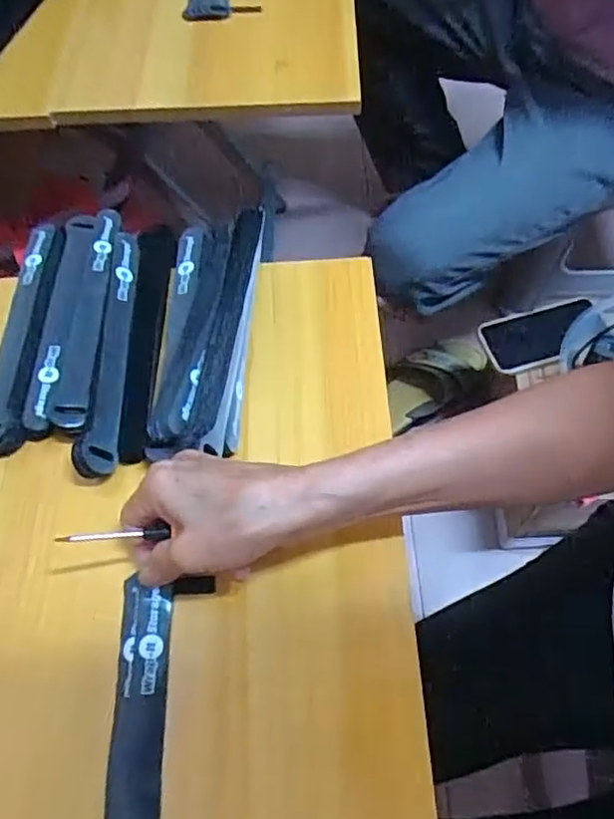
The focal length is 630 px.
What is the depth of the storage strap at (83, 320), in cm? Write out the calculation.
Edge pixels: (108, 210), (64, 431)
True size ≈ 16.5 cm
Size in the image = sqrt((108 - 64)^2 + (431 - 210)^2) = 225 px
Distance = focal length * true size / size in the image = 630 * 16.5 / 225 = 46.2 cm
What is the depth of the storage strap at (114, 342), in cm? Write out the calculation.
Edge pixels: (133, 235), (91, 478)
True size ≈ 17.3 cm
Size in the image = sqrt((133 - 91)^2 + (478 - 235)^2) = 247 px
Distance = focal length * true size / size in the image = 630 * 17.3 / 247 = 44.1 cm
